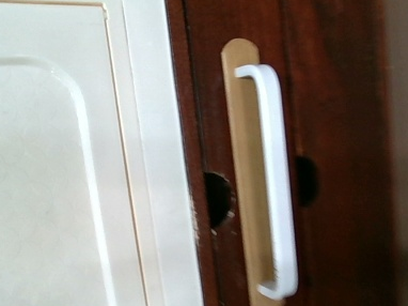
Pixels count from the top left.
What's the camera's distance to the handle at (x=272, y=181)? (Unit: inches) 10.8 in
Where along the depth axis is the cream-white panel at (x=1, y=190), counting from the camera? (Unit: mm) 235 mm
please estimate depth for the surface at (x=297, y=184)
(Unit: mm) 324 mm
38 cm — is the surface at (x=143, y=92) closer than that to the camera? Yes
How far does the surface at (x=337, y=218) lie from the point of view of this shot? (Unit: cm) 34.5 cm
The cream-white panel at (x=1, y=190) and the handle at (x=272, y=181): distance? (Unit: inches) 6.5 in
